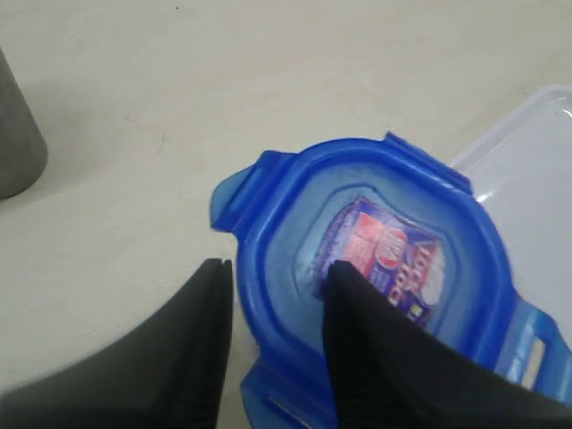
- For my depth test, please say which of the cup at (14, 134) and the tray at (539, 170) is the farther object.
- I think the tray.
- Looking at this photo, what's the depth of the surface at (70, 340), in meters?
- Somewhere near 0.279 meters.
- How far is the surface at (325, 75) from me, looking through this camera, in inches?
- It's 15.2 inches away.
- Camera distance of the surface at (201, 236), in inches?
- About 12.4 inches from the camera.
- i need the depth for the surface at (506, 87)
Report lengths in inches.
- 16.1 inches, roughly.
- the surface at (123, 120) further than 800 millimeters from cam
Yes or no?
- no
